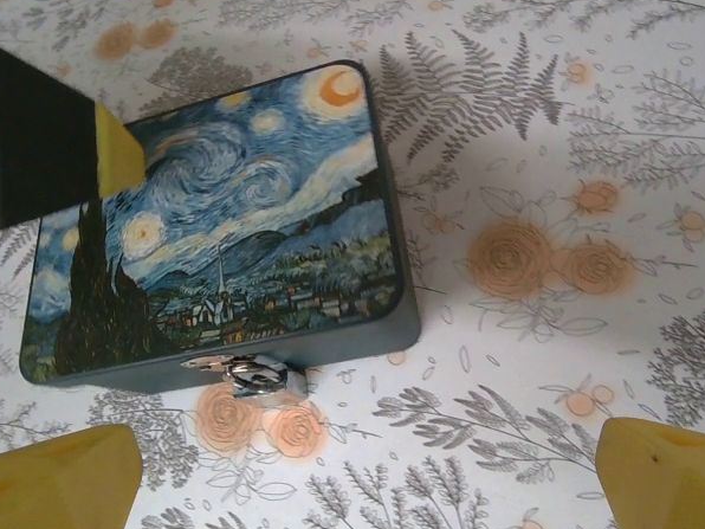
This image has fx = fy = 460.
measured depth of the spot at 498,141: 0.265 metres.
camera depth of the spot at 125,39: 0.388 metres.
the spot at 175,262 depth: 0.203 metres.
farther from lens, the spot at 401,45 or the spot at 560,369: The spot at 401,45.
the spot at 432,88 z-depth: 0.290 metres.
